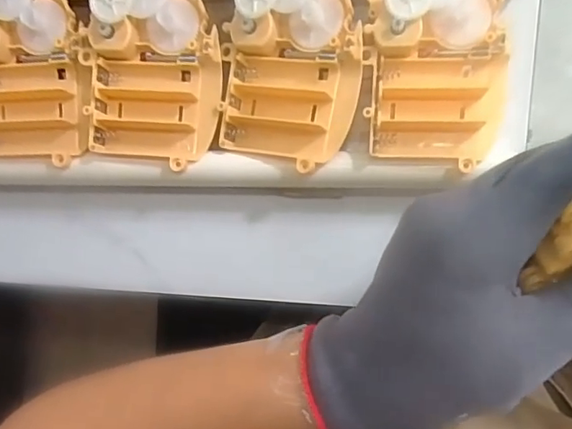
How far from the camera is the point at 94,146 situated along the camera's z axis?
0.295 metres

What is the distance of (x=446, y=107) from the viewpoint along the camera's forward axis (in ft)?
0.944

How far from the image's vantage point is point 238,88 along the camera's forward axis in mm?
297

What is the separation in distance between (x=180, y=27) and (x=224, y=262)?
0.430 ft

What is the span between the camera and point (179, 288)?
317mm

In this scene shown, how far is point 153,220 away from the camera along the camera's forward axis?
32.0 cm

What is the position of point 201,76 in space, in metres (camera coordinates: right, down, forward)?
(-0.047, -0.073, 0.299)

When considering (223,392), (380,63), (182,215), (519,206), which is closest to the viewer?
(519,206)

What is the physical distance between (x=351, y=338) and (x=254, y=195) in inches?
5.35

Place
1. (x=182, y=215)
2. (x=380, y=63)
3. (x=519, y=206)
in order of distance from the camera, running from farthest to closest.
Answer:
1. (x=182, y=215)
2. (x=380, y=63)
3. (x=519, y=206)

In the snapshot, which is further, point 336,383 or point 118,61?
point 118,61

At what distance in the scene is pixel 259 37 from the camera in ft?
0.937

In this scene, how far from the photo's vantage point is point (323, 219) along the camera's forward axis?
319 mm

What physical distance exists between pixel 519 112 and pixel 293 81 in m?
0.129

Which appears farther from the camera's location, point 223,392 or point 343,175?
point 343,175

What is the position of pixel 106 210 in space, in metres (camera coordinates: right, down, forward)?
(-0.109, -0.002, 0.319)

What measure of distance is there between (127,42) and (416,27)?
14.8 centimetres

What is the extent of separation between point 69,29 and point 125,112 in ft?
0.169

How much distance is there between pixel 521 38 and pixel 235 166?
0.569 feet

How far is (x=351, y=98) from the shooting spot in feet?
0.935

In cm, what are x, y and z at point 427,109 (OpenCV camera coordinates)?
(7.4, -5.3, 28.9)

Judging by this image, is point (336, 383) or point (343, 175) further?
point (343, 175)

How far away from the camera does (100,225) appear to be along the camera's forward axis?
32.2cm
